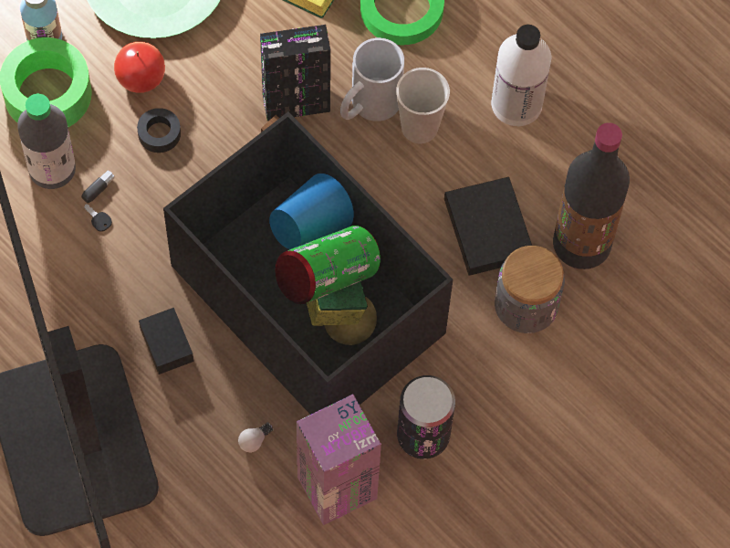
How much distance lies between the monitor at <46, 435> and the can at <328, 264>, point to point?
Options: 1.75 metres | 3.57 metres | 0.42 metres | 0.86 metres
0.42 metres

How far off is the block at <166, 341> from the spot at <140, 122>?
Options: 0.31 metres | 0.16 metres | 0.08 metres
0.31 metres

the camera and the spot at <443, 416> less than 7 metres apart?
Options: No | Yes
Yes

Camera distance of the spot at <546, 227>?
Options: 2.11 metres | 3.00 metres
3.00 metres

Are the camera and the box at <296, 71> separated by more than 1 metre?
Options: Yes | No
Yes

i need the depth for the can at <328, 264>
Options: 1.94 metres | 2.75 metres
2.75 metres

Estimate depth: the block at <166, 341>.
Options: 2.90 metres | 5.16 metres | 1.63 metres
2.90 metres

